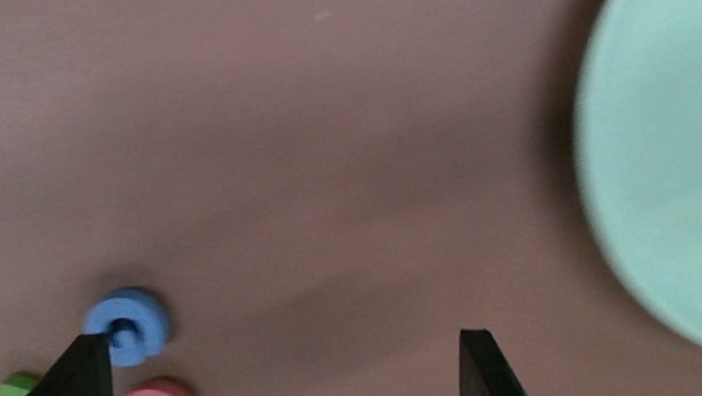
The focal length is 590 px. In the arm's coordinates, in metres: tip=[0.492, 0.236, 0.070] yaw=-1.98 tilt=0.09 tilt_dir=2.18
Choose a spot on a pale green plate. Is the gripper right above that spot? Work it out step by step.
Pale green plate: pixel (695, 74)
Where the gripper would land: (304, 238)
Gap right in the picture ≈ 0.146 m
Gap up in the picture ≈ 0.066 m
Picture right, in the arm's axes = (cos(yaw), sin(yaw)) = (cos(-1.98), sin(-1.98)) = (-0.398, -0.917)
Picture up, in the arm's axes = (-sin(yaw), cos(yaw)) = (0.917, -0.398)
Move = gap right × picture right + gap up × picture up = 0.146 × (-0.398, -0.917) + 0.066 × (0.917, -0.398) = (0.002, -0.160) m
Target = tip + move = (0.492, 0.236) + (0.002, -0.160) = (0.494, 0.076) m
Distance to move = √(0.002² + (-0.160)²) = 0.160 m
Lined up (within 0.02 m)? 0.160 ≥ 0.02, so no
